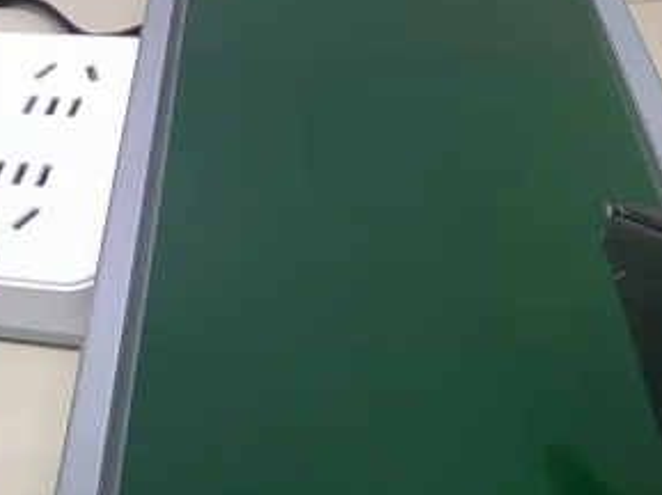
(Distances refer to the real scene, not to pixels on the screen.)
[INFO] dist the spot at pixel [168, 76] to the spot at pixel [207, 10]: 2.2 cm
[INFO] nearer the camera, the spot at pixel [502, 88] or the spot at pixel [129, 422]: the spot at pixel [129, 422]
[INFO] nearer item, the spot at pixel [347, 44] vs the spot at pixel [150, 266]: the spot at pixel [150, 266]
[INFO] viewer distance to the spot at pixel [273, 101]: 16.3 cm
